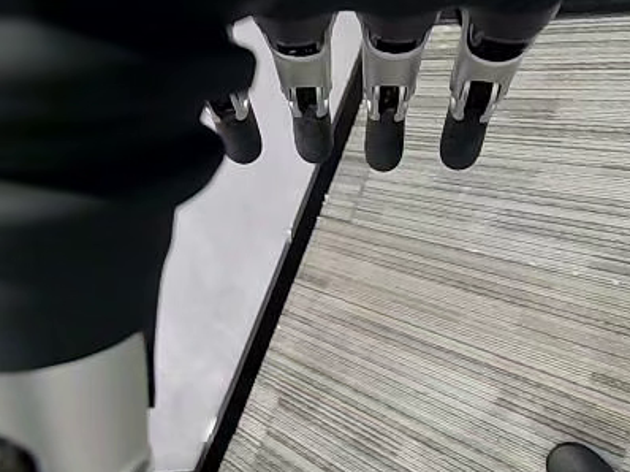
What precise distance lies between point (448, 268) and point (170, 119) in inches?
28.81

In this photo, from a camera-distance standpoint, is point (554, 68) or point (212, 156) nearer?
point (212, 156)

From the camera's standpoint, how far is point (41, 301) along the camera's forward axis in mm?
68

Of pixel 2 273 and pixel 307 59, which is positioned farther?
pixel 307 59

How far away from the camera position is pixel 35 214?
0.063m

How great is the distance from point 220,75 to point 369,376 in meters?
0.736

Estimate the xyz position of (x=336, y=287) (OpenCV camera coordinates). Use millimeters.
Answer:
(38, 91, 869)

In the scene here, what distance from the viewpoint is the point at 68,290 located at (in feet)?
0.226

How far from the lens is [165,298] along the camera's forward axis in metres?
0.706

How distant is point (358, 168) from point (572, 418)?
0.558 meters

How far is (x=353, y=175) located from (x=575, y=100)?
38.6 centimetres

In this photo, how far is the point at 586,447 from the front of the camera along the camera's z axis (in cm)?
55.2

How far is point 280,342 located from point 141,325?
0.833 meters

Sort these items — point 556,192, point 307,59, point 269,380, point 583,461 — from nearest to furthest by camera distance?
point 307,59 → point 583,461 → point 556,192 → point 269,380

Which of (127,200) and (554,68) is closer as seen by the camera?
(127,200)

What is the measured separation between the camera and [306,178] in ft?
2.835

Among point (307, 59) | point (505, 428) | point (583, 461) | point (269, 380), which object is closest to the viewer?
point (307, 59)

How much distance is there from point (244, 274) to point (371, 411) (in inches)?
11.46

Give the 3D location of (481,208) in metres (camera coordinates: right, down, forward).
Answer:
(0.262, -0.043, 0.773)

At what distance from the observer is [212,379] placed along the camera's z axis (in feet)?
2.597

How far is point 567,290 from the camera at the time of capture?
638mm

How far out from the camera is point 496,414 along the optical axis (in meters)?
0.627

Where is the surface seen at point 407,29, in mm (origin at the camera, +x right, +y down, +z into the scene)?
(23, -51, 129)
